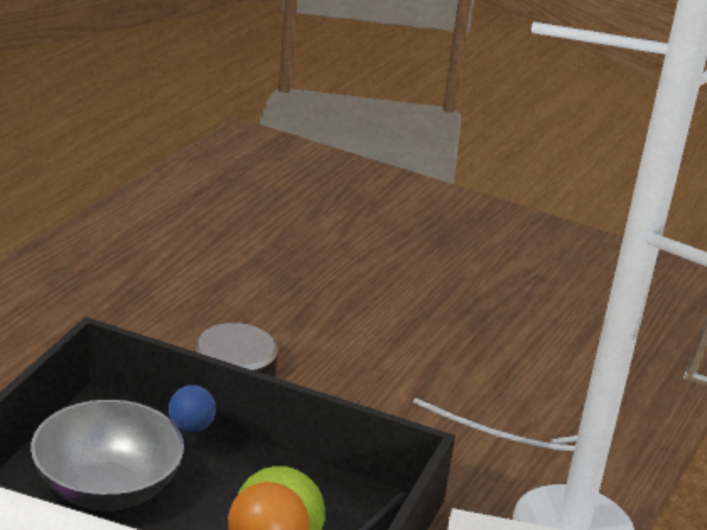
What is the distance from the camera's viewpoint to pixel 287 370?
1404 mm

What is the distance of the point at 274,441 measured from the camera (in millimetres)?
1285

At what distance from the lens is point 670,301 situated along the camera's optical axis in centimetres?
159.9

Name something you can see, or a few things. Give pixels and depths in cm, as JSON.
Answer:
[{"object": "hex key", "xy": [704, 338], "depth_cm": 99.7}]

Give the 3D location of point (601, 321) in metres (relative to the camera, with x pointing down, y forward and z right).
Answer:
(0.063, 1.547, 0.274)

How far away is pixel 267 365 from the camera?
1356 millimetres

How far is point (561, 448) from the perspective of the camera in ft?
4.37

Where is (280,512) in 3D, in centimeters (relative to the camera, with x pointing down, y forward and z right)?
(19.2, 105.4, -5.6)

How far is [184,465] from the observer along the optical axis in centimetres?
125.0

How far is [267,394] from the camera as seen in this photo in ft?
4.14

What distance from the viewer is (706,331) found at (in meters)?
0.99

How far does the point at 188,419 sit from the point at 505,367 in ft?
1.27
